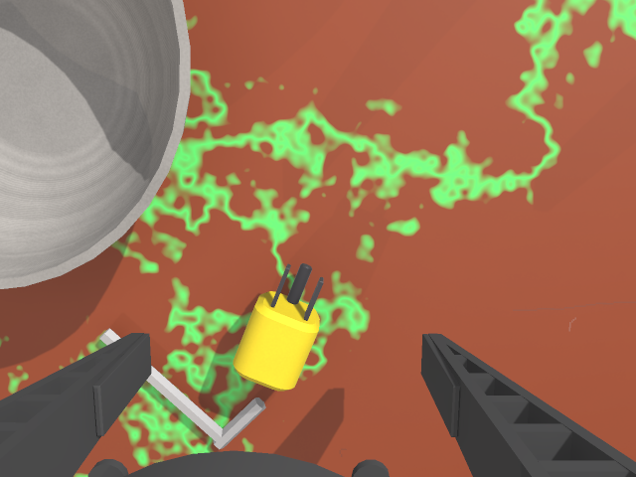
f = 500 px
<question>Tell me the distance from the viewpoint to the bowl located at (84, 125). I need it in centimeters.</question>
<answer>About 18.6 centimeters from the camera.</answer>
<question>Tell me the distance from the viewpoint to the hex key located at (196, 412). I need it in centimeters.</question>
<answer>About 20.5 centimeters from the camera.</answer>
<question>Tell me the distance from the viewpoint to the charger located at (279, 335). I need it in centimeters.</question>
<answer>About 17.5 centimeters from the camera.</answer>
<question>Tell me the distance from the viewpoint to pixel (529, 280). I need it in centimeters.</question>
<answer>About 19.6 centimeters from the camera.</answer>
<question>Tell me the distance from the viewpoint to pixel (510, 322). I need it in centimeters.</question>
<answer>About 19.9 centimeters from the camera.</answer>
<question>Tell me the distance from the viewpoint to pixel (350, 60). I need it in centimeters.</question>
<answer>About 18.3 centimeters from the camera.</answer>
